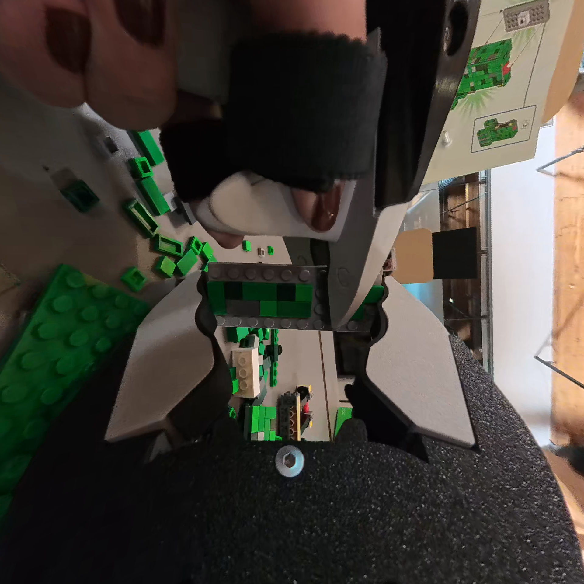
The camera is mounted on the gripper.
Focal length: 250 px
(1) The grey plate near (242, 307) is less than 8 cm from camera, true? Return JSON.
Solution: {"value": false}
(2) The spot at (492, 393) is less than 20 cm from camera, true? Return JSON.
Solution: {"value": true}
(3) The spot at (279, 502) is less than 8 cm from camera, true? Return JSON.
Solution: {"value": true}
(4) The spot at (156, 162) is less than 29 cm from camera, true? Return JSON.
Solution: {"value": true}
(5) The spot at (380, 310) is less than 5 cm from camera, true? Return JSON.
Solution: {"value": false}
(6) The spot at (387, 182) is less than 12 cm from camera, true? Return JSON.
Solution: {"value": true}
